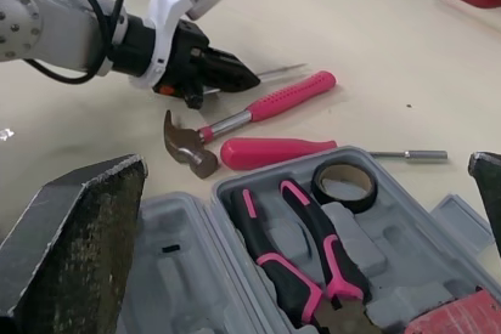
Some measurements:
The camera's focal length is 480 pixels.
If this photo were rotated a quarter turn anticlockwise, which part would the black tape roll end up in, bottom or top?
top
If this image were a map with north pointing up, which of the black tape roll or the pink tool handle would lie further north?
the pink tool handle
